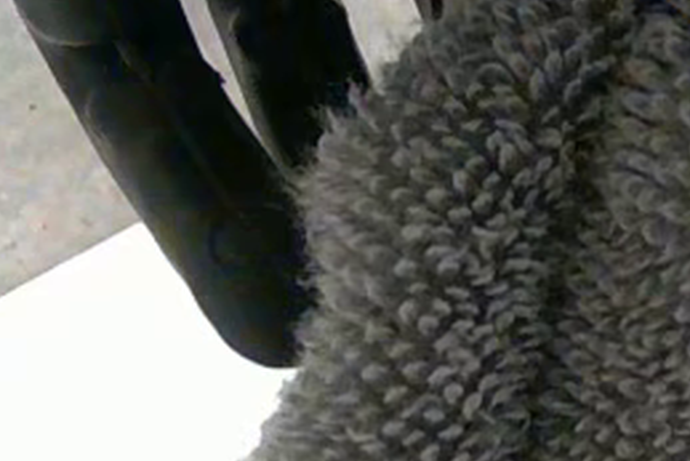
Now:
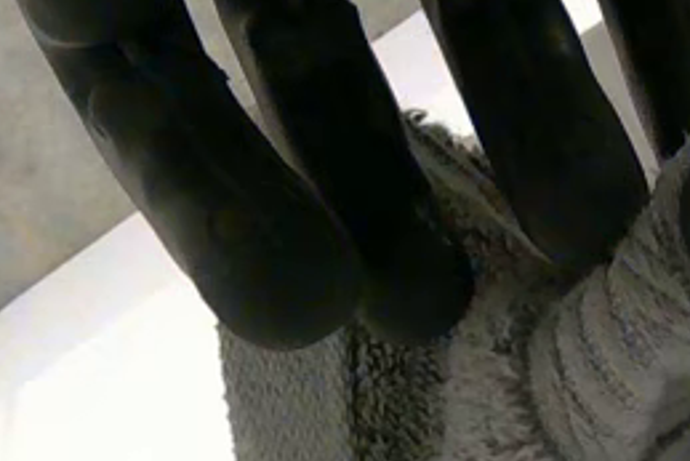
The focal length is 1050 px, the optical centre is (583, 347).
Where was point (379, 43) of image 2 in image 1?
out of view
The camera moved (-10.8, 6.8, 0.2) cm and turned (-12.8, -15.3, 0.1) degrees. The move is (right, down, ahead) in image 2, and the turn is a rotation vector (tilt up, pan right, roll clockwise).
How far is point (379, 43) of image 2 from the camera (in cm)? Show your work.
In image 1: out of view, so can't triangulate
Estimated depth ~ 64.9 cm
